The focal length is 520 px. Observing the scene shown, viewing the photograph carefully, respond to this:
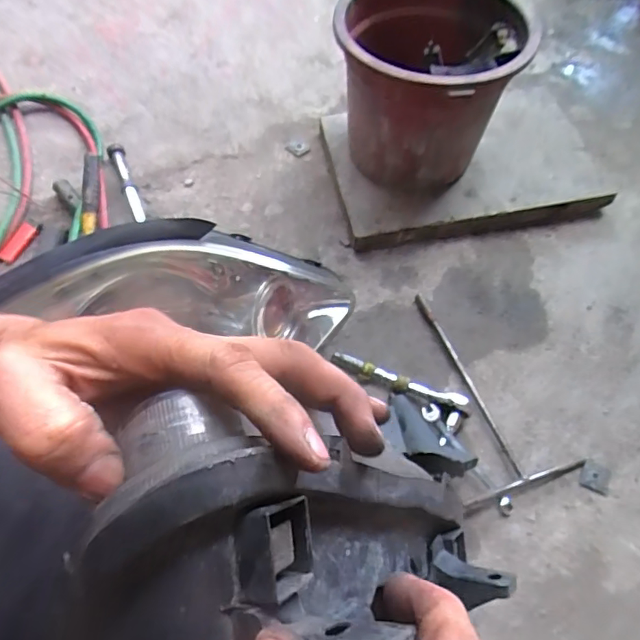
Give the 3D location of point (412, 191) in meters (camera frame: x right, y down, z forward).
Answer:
(0.151, -0.209, 0.857)

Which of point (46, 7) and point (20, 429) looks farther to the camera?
point (46, 7)

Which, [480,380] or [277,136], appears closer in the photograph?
[480,380]

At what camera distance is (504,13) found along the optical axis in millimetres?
812

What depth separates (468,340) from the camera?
2.431 feet

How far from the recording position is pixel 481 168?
0.86 meters

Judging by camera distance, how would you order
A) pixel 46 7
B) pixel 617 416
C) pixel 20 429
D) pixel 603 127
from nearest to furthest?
pixel 20 429 → pixel 617 416 → pixel 46 7 → pixel 603 127

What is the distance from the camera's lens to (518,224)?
851 mm

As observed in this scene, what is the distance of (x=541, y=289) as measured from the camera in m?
0.80

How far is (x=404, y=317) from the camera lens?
2.479 ft

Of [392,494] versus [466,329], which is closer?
[392,494]

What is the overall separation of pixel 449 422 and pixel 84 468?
54.8cm

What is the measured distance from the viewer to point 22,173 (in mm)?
814

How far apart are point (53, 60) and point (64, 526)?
84.5 cm

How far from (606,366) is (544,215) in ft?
0.89

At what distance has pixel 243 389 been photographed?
16.9cm

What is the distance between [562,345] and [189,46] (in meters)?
0.81

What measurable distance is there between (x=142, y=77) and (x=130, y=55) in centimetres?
5.0

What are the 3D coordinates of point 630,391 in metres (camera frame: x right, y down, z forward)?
(0.422, 0.098, 0.714)

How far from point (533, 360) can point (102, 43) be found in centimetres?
88.9

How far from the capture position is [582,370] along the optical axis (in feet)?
2.40

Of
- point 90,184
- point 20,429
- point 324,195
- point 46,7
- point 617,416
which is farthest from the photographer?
point 46,7

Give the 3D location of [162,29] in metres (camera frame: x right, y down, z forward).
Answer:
(-0.288, -0.530, 0.955)
